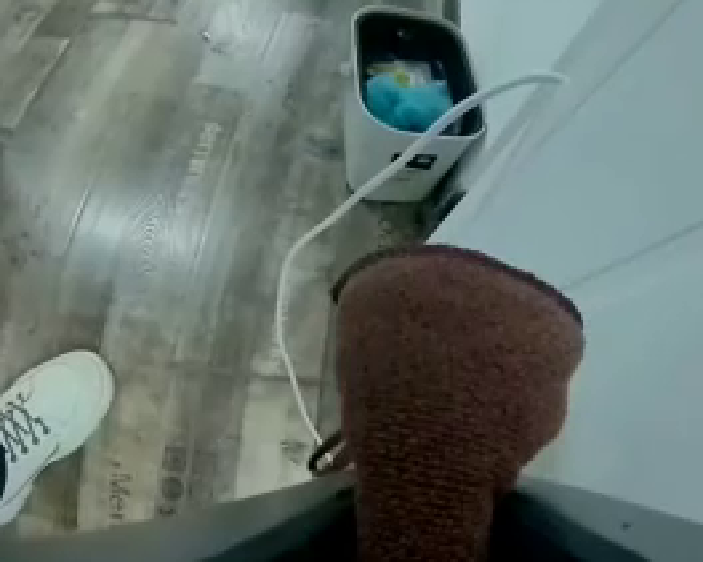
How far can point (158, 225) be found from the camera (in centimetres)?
57.1

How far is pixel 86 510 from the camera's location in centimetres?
44.4

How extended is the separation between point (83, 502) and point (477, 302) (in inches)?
23.10

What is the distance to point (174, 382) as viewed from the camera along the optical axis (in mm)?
511

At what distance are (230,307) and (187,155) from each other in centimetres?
25.6

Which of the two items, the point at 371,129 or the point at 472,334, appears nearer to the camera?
the point at 472,334

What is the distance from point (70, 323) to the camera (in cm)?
51.2

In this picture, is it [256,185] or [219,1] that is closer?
[256,185]

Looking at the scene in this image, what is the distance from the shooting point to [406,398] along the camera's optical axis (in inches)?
3.39

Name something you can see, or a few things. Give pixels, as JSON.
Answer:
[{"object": "folded brown cloth", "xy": [438, 470]}]

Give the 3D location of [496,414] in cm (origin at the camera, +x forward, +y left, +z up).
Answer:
(8.0, -3.0, -2.9)

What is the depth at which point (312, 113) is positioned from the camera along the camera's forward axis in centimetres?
66.8

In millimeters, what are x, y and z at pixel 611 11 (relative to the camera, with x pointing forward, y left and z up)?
(253, -209, 230)

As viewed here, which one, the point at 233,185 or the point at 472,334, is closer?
the point at 472,334

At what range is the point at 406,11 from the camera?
0.53 meters

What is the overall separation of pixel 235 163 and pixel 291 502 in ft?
1.98

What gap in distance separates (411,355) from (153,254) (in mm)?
557

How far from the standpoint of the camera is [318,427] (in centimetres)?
51.9
